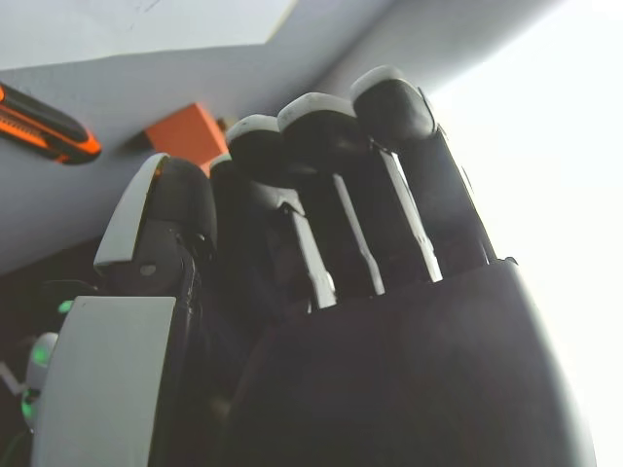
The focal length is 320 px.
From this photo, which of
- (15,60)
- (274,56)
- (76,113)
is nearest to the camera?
(15,60)

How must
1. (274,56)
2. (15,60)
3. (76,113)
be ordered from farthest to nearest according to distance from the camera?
1. (274,56)
2. (76,113)
3. (15,60)

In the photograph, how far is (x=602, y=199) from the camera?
46.8 cm

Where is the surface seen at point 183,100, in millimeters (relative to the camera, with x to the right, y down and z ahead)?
(-175, -173, 374)

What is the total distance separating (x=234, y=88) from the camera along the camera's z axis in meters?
0.42

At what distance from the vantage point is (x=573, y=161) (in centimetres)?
46.3

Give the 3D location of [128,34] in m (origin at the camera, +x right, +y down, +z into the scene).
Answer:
(-0.142, -0.149, 0.218)

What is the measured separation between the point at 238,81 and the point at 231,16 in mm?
145

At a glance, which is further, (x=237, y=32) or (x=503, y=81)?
(x=503, y=81)

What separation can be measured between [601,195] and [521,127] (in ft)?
0.50

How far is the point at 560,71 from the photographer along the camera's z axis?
1.390 feet

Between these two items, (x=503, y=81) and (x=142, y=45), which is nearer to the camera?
(x=142, y=45)

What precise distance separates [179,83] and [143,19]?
12.0cm

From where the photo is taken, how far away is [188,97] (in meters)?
0.38

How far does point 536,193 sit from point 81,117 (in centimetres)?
59.1

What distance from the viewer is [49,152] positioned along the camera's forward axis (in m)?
0.30

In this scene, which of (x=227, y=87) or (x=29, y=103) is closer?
(x=29, y=103)

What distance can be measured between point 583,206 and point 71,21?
616 mm

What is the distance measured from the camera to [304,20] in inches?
13.87

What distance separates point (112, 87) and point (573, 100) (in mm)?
545

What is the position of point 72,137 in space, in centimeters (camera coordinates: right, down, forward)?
(-25.0, -10.7, 30.3)

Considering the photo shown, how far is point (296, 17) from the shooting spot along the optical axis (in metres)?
0.34

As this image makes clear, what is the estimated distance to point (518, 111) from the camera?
469mm
